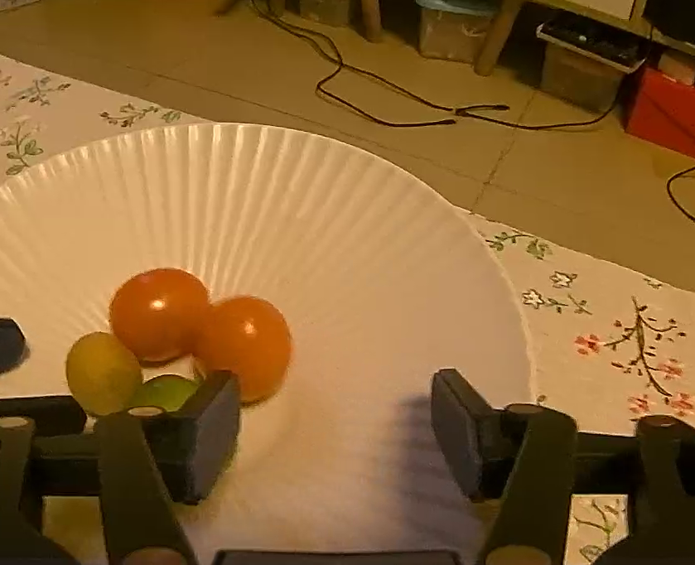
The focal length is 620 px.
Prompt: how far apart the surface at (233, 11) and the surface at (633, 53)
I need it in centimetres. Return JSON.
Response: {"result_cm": 81}

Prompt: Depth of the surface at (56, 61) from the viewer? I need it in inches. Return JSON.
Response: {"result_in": 41}

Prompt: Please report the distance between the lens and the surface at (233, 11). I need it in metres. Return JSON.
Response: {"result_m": 1.20}

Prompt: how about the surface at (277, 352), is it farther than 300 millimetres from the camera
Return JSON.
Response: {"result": false}

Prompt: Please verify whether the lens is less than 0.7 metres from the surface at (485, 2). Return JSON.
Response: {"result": false}

